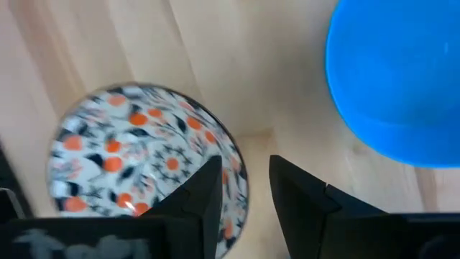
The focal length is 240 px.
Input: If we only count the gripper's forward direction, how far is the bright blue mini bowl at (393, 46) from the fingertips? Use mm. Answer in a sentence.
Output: Along the gripper's pointing direction, the bright blue mini bowl at (393, 46) lies ahead of the fingertips by 67 mm.
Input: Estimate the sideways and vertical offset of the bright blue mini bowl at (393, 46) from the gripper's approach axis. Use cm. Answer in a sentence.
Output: It's 9.8 cm right and 5.3 cm up in the gripper's frame.
